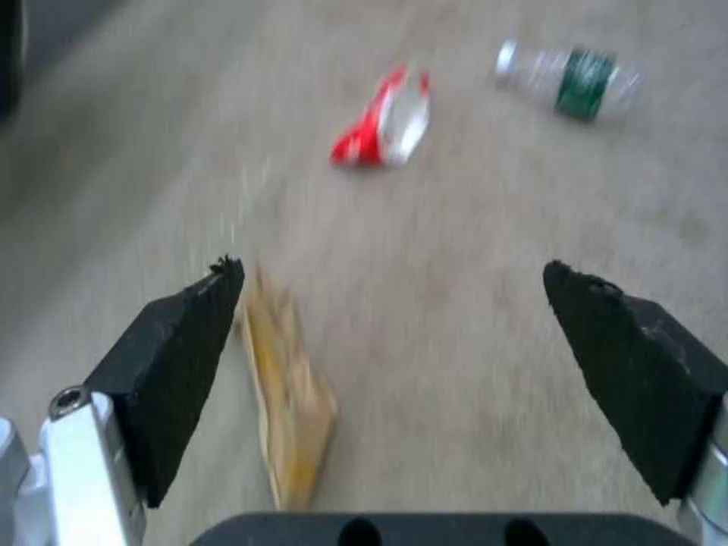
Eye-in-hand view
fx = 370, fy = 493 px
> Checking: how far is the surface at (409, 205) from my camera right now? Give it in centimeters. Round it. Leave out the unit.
46
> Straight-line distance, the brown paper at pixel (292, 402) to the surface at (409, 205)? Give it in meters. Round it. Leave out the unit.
0.23
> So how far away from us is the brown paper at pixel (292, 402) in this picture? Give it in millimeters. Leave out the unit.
329
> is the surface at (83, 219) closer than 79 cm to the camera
yep
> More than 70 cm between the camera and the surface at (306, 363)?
nope
